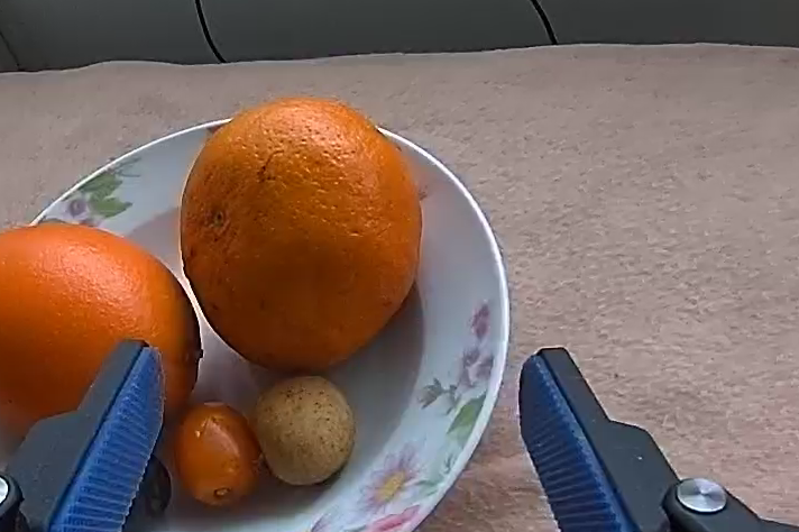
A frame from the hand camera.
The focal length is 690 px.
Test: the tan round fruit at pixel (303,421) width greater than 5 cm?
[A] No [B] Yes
A
